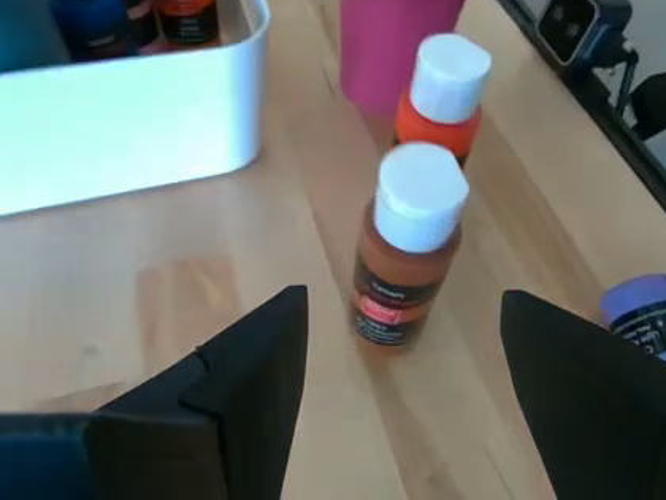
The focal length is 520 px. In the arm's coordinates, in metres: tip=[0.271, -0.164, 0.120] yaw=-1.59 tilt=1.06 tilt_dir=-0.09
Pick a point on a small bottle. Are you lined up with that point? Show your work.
Small bottle: at (409, 237)
Spot straight below the gripper: (350, 459)
Offset right in the picture ≈ 0.008 m
Offset up in the picture ≈ 0.037 m
Picture right, in the arm's axes = (cos(yaw), sin(yaw)) = (cos(-1.59), sin(-1.59)) = (-0.019, -1.000)
Picture up, in the arm's axes = (-sin(yaw), cos(yaw)) = (1.000, -0.019)
Move = offset right · picture right + offset up · picture up = 0.008 · (-0.019, -1.000) + 0.037 · (1.000, -0.019) = (0.037, -0.009) m
Goal = tip + move = (0.271, -0.164) + (0.037, -0.009) = (0.308, -0.173) m
Distance to move = √(0.037² + (-0.009)²) = 0.038 m
Lined up (within 0.02 m)? 0.038 ≥ 0.02, so no
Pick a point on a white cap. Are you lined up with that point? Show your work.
White cap: at (455, 62)
Spot straight below the gripper: (350, 459)
Offset right in the picture ≈ 0.025 m
Offset up in the picture ≈ 0.102 m
Picture right, in the arm's axes = (cos(yaw), sin(yaw)) = (cos(-1.59), sin(-1.59)) = (-0.019, -1.000)
Picture up, in the arm's axes = (-sin(yaw), cos(yaw)) = (1.000, -0.019)
Move = offset right · picture right + offset up · picture up = 0.025 · (-0.019, -1.000) + 0.102 · (1.000, -0.019) = (0.102, -0.027) m
Goal = tip + move = (0.271, -0.164) + (0.102, -0.027) = (0.373, -0.191) m
Distance to move = √(0.102² + (-0.027)²) = 0.106 m
Lined up (within 0.02 m)? 0.106 ≥ 0.02, so no
